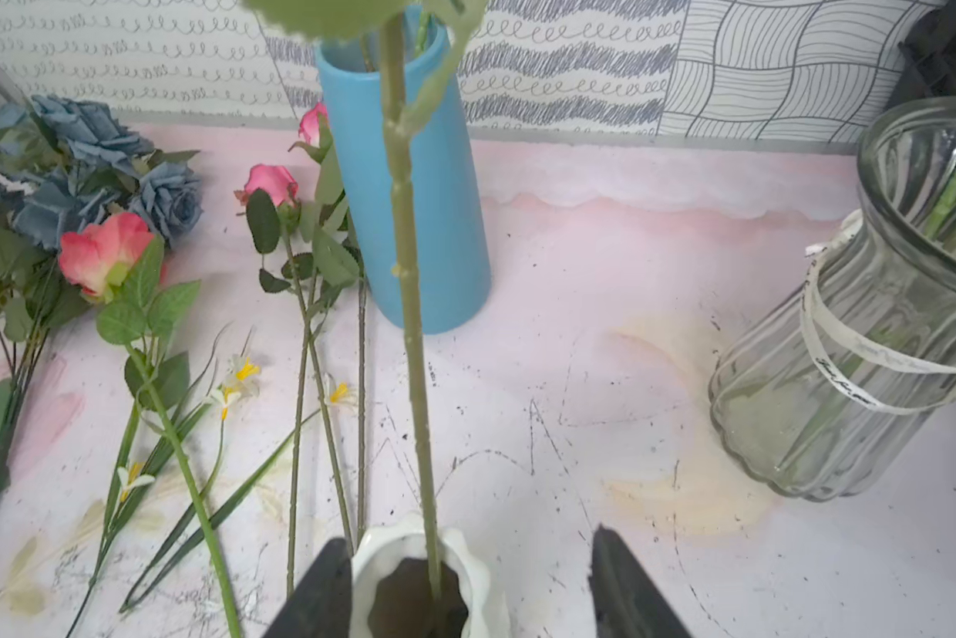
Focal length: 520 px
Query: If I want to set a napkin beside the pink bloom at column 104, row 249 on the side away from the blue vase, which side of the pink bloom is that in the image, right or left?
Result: Left
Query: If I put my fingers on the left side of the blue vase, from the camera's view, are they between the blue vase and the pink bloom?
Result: Yes
